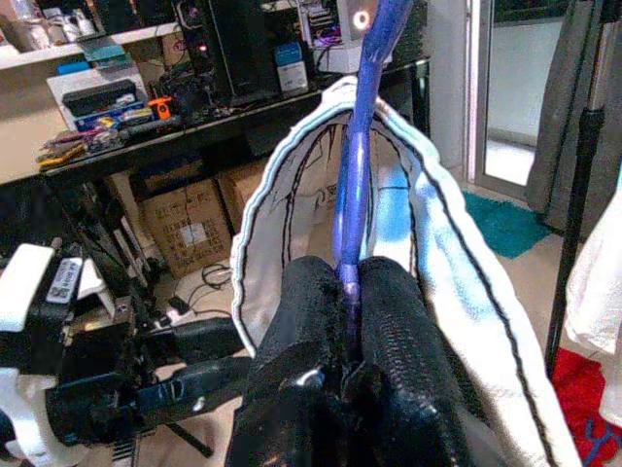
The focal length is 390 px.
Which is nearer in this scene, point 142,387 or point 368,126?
point 368,126

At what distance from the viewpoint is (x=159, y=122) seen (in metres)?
1.11

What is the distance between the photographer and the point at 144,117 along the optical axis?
1.13m

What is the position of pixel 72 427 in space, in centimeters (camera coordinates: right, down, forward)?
(-10.7, 8.9, 17.4)

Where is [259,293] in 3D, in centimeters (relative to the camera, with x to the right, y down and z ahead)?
(-1.8, 2.3, 13.7)

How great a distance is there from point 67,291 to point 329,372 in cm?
15.0

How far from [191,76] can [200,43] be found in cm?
10.2

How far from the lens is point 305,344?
0.07 meters

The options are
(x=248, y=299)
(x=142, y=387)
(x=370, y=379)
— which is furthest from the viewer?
(x=142, y=387)

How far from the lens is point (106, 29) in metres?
1.28

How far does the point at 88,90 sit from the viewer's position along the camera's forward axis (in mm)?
1213

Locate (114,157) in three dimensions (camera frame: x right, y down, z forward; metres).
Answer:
(-0.524, -0.191, 1.031)

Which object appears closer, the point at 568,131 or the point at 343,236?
the point at 343,236

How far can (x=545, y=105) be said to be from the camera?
1121mm

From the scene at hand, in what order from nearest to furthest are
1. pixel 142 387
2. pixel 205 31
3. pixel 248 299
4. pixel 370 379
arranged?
pixel 370 379
pixel 248 299
pixel 142 387
pixel 205 31

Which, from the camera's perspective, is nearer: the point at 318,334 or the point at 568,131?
the point at 318,334

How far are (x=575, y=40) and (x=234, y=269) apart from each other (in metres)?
1.24

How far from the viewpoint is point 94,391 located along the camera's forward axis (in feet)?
0.57

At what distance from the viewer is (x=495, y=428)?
7.6 centimetres

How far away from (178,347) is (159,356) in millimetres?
12

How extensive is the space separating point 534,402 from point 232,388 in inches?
6.26

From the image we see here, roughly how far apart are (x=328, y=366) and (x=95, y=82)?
1539 millimetres

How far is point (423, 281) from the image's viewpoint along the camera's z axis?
0.09 meters
